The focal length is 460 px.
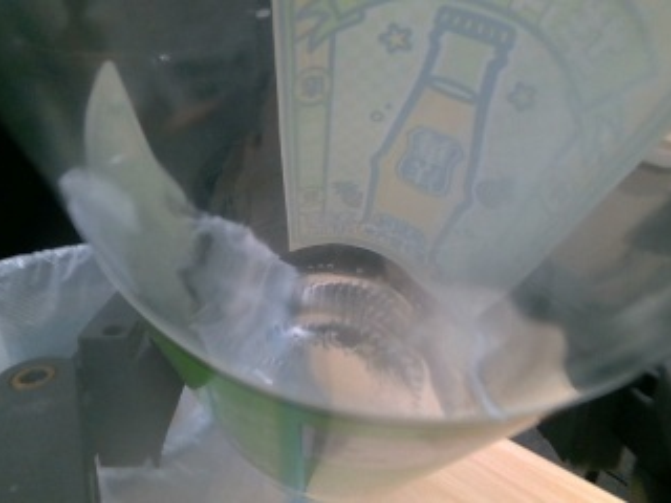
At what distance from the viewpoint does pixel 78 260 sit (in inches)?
12.94

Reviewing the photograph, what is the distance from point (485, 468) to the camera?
0.462m

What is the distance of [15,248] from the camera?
1.096m

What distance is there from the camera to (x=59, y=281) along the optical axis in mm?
323

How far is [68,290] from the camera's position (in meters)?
0.327

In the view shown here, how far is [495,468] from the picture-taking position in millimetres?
462

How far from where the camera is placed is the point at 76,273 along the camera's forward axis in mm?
328
